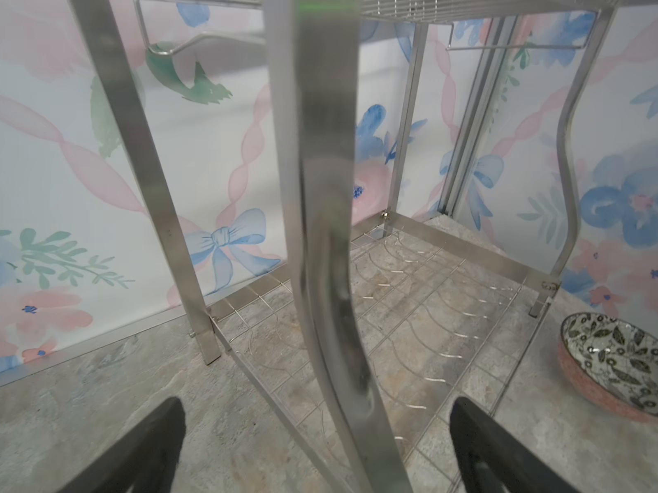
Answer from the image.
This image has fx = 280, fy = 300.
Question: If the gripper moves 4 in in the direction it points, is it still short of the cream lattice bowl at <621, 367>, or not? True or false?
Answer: True

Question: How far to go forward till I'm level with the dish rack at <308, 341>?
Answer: 0.5 cm

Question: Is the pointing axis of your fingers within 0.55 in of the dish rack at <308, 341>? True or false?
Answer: False

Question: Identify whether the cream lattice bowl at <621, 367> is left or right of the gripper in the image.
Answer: Right

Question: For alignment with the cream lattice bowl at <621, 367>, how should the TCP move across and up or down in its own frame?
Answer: 36.5 cm to the right and 17.5 cm down

